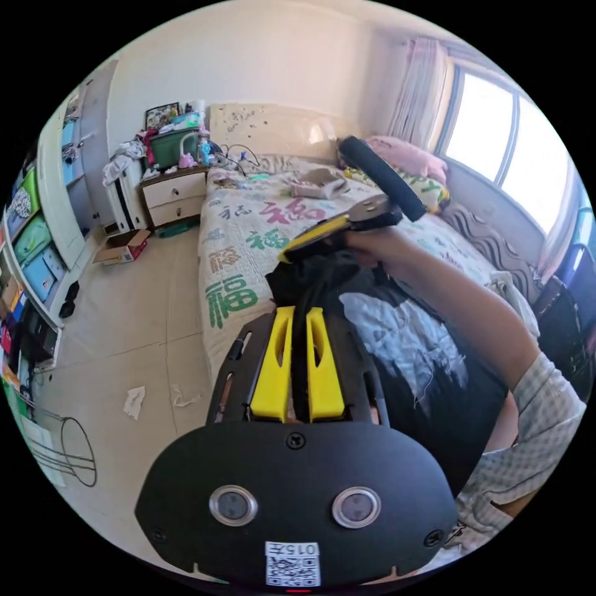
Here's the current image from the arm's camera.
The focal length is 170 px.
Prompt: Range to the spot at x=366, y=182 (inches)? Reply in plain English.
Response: The distance between the lens and the spot at x=366, y=182 is 49.9 inches.

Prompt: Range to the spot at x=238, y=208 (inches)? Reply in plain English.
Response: The distance between the lens and the spot at x=238, y=208 is 23.4 inches.

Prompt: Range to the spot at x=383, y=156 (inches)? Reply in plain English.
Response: The distance between the lens and the spot at x=383, y=156 is 50.1 inches.

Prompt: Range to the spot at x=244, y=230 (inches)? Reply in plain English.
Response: The distance between the lens and the spot at x=244, y=230 is 19.4 inches.

